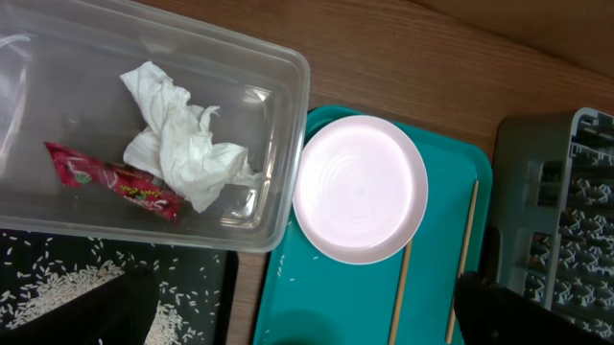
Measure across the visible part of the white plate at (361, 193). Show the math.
Actual size ≈ 18.6 cm
Edges: (347, 263), (376, 118)
Size in pixels = √((376 − 347)² + (263 − 118)²) = 148 px
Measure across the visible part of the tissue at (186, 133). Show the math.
Actual size ≈ 9.0 cm
Edges: (157, 177), (204, 108)
Size in pixels = √((204 − 157)² + (177 − 108)²) = 83 px
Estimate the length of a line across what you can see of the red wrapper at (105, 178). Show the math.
Actual size ≈ 13.0 cm
Edges: (52, 161), (180, 203)
Size in pixels = √((180 − 52)² + (203 − 161)²) = 135 px
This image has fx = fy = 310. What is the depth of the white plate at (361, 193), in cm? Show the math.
Distance = focal length × actual size ÷ size in pixels = 310 × 18.6 ÷ 148 = 39.0 cm
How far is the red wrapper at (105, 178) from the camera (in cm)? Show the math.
Distance = focal length × actual size ÷ size in pixels = 310 × 13.0 ÷ 135 = 29.9 cm
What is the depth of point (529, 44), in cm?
49.3
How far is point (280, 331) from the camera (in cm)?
38.1
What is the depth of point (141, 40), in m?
0.324
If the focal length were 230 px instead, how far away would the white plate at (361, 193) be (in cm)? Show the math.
Distance = focal length × actual size ÷ size in pixels = 230 × 18.6 ÷ 148 = 28.9 cm
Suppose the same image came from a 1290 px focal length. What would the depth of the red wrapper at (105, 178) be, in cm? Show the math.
Distance = focal length × actual size ÷ size in pixels = 1290 × 13.0 ÷ 135 = 124.2 cm
